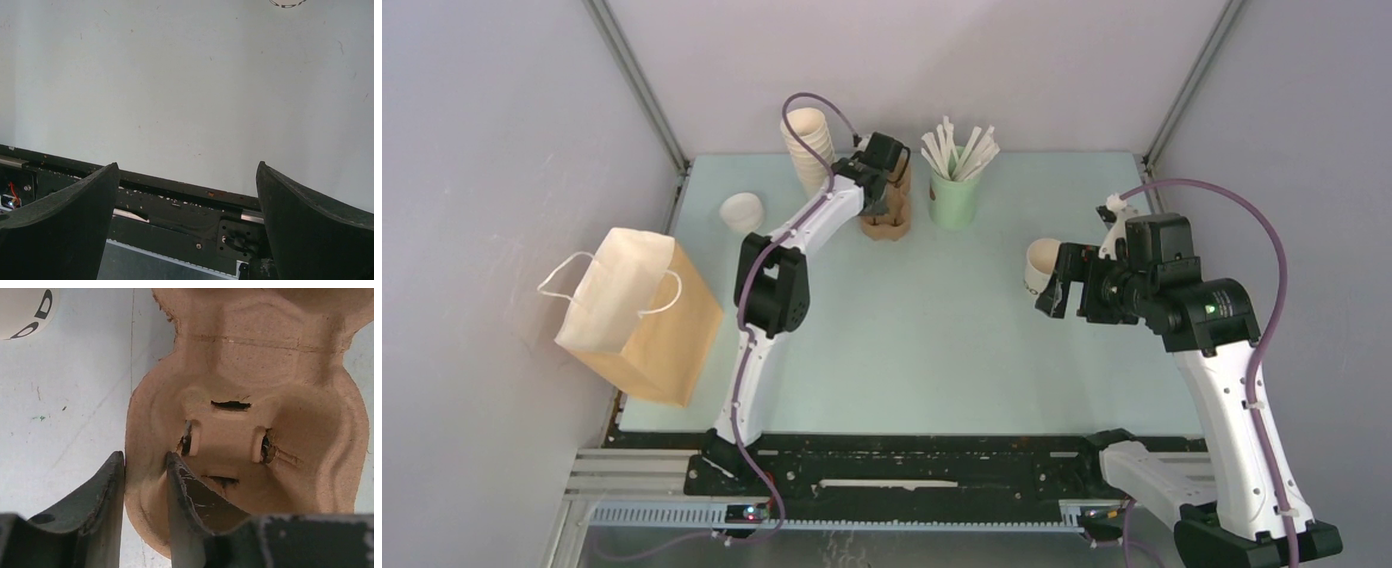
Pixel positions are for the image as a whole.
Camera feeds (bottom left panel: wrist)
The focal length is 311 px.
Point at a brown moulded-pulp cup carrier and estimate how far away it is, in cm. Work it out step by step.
Position in the image: (274, 392)
Endpoints: (129, 402), (363, 402)
Apparent span = 363 − 129 = 234 px
Real span ≈ 9.9 cm
Distance = focal length × real span / apparent span = 311 × 9.9 / 234 = 13.2 cm
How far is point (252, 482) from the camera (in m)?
0.172
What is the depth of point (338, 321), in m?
0.119
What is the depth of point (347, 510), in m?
0.138
